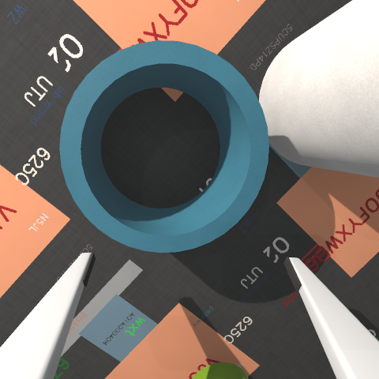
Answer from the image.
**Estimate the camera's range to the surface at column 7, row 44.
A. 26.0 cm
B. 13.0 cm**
B. 13.0 cm

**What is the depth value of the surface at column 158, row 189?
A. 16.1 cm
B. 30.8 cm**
A. 16.1 cm

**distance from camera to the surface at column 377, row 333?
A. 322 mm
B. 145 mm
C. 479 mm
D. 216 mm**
D. 216 mm

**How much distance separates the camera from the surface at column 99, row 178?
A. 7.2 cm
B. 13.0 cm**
B. 13.0 cm

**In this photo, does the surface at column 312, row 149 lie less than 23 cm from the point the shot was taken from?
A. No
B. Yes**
B. Yes

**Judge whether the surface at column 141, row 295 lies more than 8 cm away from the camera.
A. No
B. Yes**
B. Yes

